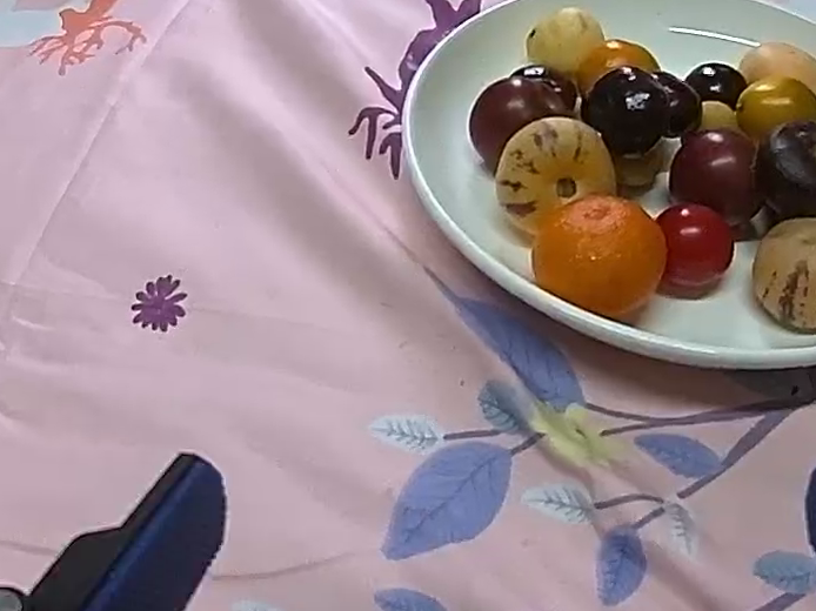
<question>The dark glossy fruit at (809, 166) is how far from the camera? Give it in centimetres. Just the number.</question>
<answer>25.2</answer>
<question>i wonder if the orange at (601, 252) is wider than 7cm</question>
<answer>no</answer>
<question>Looking at this photo, what's the depth of the orange at (601, 252)? Give it in centimetres. Just the number.</question>
<answer>23.5</answer>
<question>How far back from the lens is the yellow fruit at (555, 161)? Give it in centimetres. Just the number.</question>
<answer>26.1</answer>
